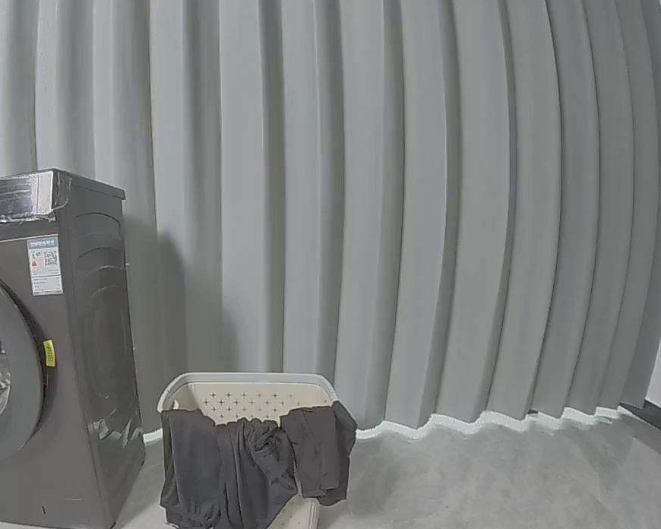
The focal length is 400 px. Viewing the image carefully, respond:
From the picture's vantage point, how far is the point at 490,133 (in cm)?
137.9

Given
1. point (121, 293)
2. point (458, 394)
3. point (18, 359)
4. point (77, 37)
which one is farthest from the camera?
point (458, 394)

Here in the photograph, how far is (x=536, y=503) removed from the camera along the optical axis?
97.4cm

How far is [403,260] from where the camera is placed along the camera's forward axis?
4.550ft

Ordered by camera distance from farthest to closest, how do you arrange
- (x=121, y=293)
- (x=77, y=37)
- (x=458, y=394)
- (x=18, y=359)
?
(x=458, y=394) → (x=77, y=37) → (x=121, y=293) → (x=18, y=359)

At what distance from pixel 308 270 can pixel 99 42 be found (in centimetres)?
100.1

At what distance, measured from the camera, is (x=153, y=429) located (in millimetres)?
1182

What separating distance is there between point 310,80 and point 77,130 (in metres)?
0.733

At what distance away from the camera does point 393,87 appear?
128.8 centimetres

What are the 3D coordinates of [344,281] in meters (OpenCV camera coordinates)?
(0.047, 0.055, 1.349)

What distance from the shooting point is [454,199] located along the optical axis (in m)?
1.382

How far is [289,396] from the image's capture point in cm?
95.2

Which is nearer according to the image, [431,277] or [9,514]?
[9,514]

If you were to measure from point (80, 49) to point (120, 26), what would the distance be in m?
0.154

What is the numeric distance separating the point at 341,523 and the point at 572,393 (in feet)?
4.090

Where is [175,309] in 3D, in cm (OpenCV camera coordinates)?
(-48.6, 13.1, 119.2)

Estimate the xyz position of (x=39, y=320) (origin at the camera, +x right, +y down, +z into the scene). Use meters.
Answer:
(-0.552, 0.081, 0.628)

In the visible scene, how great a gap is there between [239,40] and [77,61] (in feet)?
1.694

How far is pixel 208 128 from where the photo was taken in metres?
1.214

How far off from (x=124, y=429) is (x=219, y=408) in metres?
0.268

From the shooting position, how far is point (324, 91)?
122.9cm

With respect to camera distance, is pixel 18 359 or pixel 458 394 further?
pixel 458 394

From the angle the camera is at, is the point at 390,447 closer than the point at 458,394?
Yes
